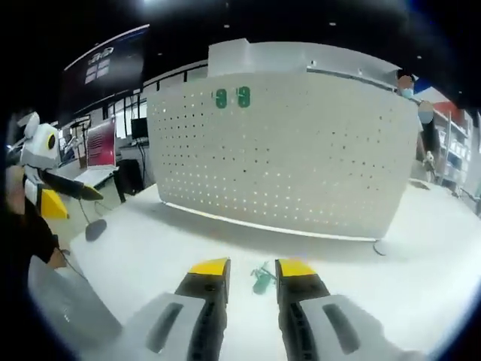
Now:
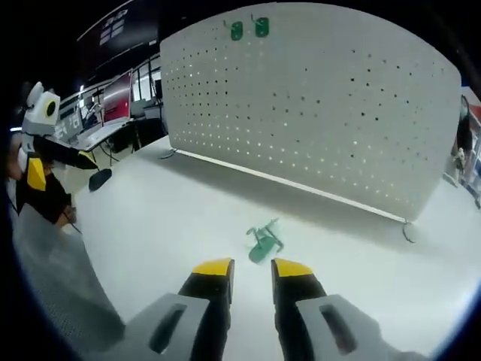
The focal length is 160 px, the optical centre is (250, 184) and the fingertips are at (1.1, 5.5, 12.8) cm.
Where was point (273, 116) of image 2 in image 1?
[256, 167]
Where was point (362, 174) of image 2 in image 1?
[337, 206]
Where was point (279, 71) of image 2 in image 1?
[259, 131]
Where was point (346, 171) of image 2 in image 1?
[322, 205]
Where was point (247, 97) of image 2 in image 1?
[232, 153]
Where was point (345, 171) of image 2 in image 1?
[321, 206]
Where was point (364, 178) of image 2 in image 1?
[338, 209]
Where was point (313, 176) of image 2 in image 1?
[293, 214]
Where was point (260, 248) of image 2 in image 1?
[260, 283]
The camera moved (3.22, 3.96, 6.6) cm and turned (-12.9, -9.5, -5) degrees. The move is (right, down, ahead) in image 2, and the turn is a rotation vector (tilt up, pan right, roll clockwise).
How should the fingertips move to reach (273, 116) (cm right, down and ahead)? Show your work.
Same point in image 1: (256, 167)
Lens distortion: too large to triangulate
Depth by eye ≈ 26.9 cm
Right of the camera ≈ 4.2 cm
Down from the camera ≈ -12.4 cm
Offset = (right, down, depth) − fingertips = (4.2, -12.4, 26.9) − (1.1, 5.5, 12.8) = (3.1, -17.9, 14.1) cm
Would the fingertips close on that exact spot? no
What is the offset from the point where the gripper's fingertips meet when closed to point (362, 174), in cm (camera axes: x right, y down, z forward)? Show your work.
Same point in image 1: (337, 206)
Lens distortion: too large to triangulate
Depth by eye ≈ 23.9 cm
Right of the camera ≈ 20.5 cm
Down from the camera ≈ -1.9 cm
Offset = (right, down, depth) − fingertips = (20.5, -1.9, 23.9) − (1.1, 5.5, 12.8) = (19.4, -7.4, 11.1) cm
Would the fingertips close on that exact spot? no
